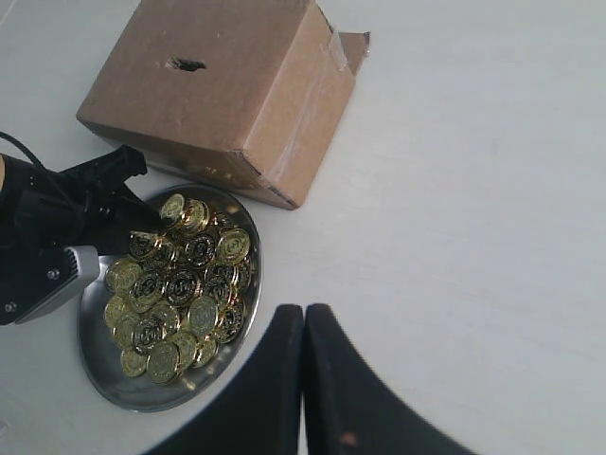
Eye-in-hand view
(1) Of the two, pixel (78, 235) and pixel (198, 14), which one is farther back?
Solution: pixel (198, 14)
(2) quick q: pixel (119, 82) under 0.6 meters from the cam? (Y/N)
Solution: Y
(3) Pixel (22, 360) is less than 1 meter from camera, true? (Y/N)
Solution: Y
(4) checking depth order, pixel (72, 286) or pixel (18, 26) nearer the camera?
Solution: pixel (72, 286)
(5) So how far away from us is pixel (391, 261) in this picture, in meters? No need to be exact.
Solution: 0.36
